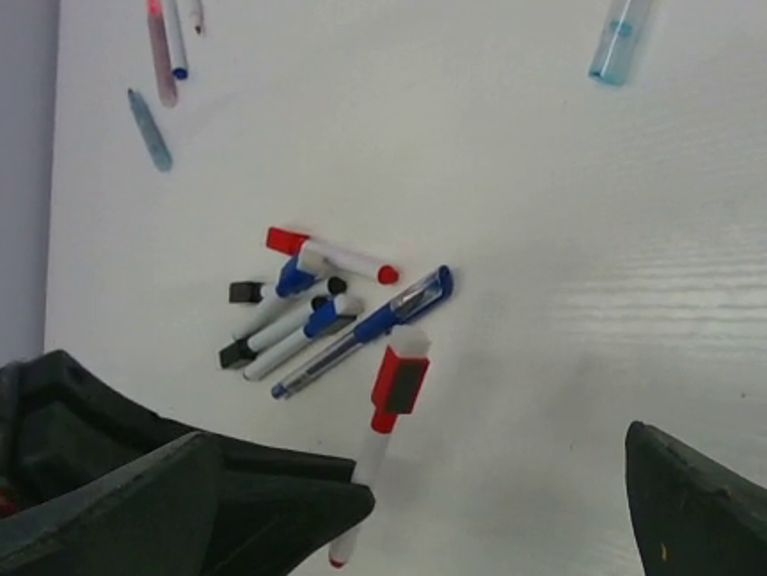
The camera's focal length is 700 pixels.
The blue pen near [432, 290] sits 167 mm from the gripper's fingertips.
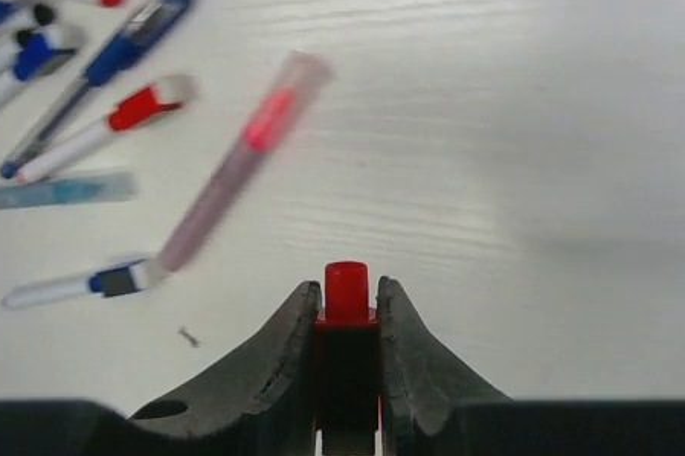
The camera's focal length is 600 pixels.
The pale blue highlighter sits 165 mm from the gripper's fingertips.
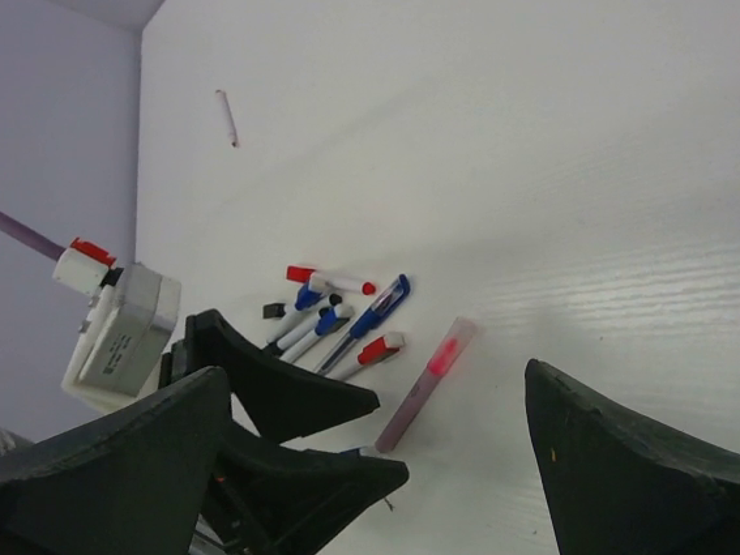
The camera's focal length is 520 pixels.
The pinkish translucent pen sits 168 mm from the gripper's fingertips.
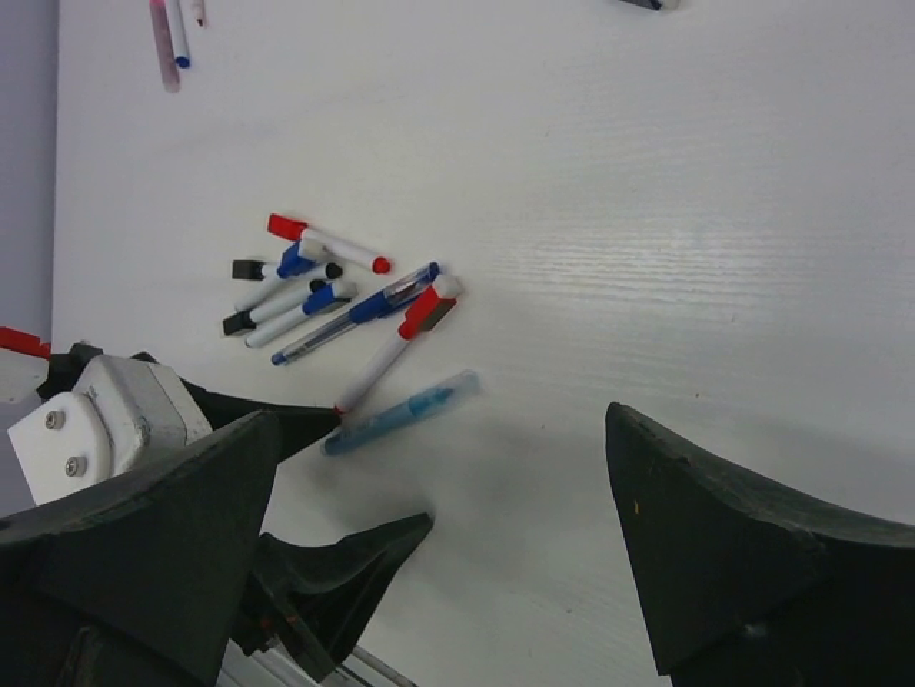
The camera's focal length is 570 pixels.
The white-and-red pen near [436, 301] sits 129 mm from the gripper's fingertips.
